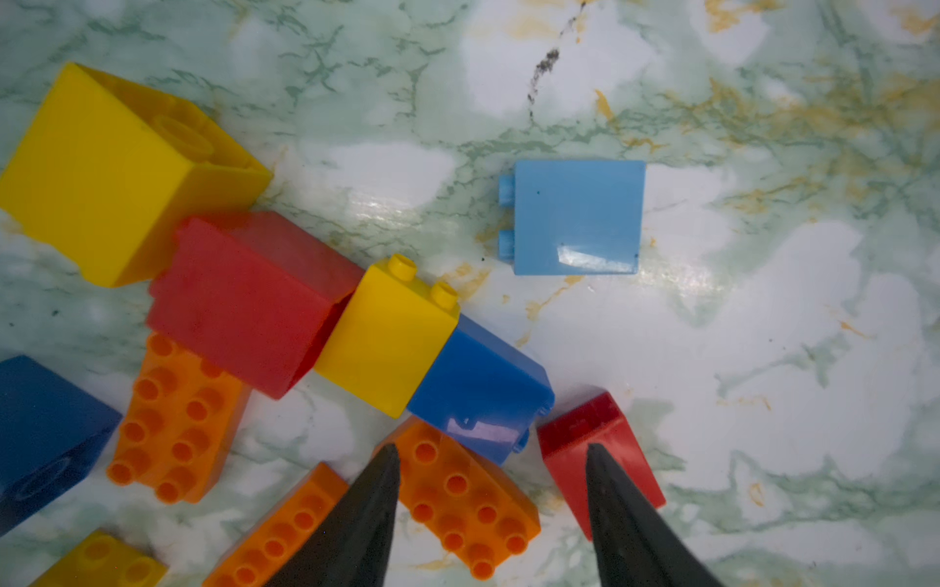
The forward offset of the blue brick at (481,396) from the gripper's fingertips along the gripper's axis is 0.018 metres.
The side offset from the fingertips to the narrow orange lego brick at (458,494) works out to 0.010 metres left.
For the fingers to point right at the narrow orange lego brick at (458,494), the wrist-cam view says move down.
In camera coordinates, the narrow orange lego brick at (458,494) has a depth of 0.116 metres.
